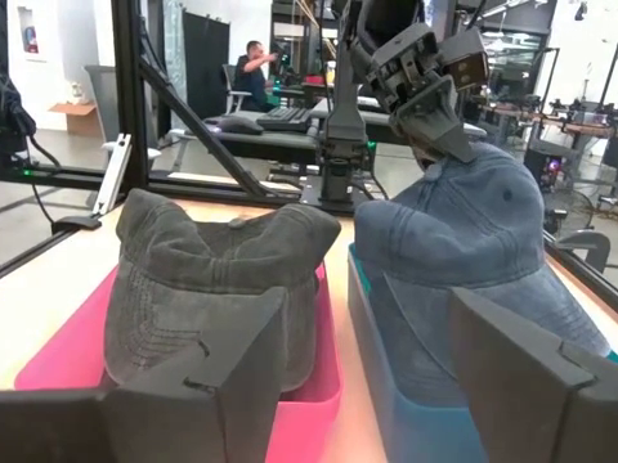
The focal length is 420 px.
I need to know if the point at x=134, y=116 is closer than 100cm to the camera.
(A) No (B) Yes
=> (B)
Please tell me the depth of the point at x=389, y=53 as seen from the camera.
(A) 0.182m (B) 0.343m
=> (B)
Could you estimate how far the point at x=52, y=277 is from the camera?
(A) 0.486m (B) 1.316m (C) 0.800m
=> (A)
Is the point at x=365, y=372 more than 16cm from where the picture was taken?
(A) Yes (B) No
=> (A)
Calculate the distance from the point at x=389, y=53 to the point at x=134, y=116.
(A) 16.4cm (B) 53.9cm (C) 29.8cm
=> (B)
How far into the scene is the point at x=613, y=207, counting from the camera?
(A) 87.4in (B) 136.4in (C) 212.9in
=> (B)
